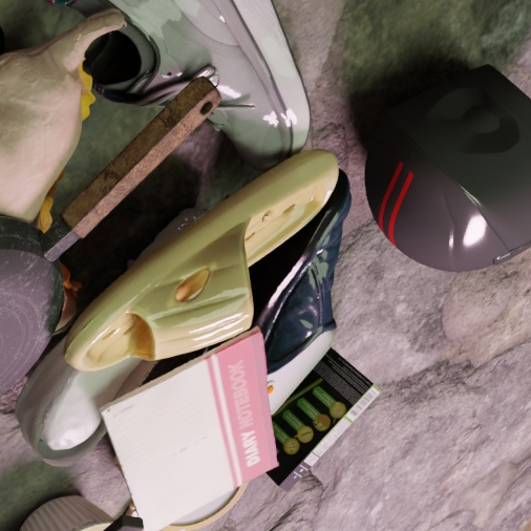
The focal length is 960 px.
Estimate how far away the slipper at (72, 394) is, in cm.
80.5
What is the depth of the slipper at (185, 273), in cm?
72.1
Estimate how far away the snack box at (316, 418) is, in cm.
104.5
